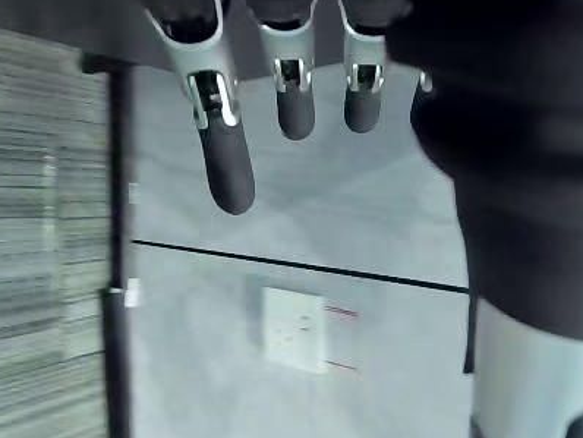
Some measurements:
Query: What distance is the surface at <419, 114> from the camera at in centimeters? Tell me briefly.
Result: I'd estimate 7 cm.
Query: What distance is the surface at <378, 333> from the camera at in centimeters? Tell me briefly.
Result: I'd estimate 43 cm.
Query: What distance is the surface at <117, 90> from the camera at in centimeters? Tell me briefly.
Result: I'd estimate 70 cm.
